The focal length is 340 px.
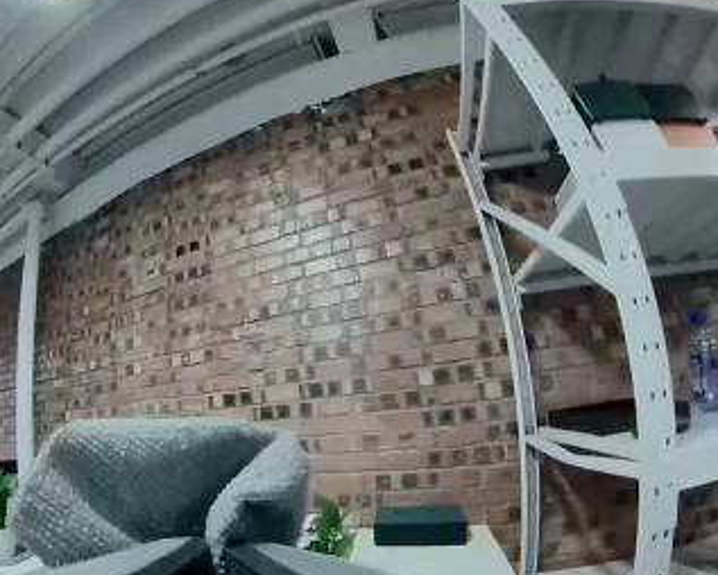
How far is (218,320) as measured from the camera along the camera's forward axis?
1212 millimetres

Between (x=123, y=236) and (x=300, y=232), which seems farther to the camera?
(x=123, y=236)

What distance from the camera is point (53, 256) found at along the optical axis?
151.3cm

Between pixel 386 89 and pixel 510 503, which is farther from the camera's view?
pixel 386 89

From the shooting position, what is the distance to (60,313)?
137.6 centimetres

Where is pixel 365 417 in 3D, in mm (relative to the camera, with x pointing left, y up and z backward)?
(-36, -394, -1038)

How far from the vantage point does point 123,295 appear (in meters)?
1.328

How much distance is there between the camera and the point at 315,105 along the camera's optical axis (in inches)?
57.05

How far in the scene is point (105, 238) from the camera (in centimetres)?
145.7

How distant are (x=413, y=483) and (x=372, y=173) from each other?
1.040 m

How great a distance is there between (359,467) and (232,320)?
0.684 m

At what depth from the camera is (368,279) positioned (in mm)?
1180

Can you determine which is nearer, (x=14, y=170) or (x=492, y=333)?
(x=492, y=333)

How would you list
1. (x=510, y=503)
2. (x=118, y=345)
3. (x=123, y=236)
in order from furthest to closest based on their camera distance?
(x=123, y=236) > (x=118, y=345) > (x=510, y=503)

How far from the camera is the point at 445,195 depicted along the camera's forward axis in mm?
1236

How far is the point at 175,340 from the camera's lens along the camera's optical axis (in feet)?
3.980

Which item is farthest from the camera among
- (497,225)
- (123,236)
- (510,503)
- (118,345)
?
(123,236)

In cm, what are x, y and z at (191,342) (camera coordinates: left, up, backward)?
(63.3, -20.0, -119.9)

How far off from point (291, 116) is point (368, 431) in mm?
1279

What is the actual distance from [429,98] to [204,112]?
1023 mm

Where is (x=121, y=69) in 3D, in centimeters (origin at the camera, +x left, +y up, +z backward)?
(110.1, 124.5, -143.8)

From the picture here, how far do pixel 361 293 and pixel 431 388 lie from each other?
0.370 meters

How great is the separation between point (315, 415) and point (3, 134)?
7.342 ft
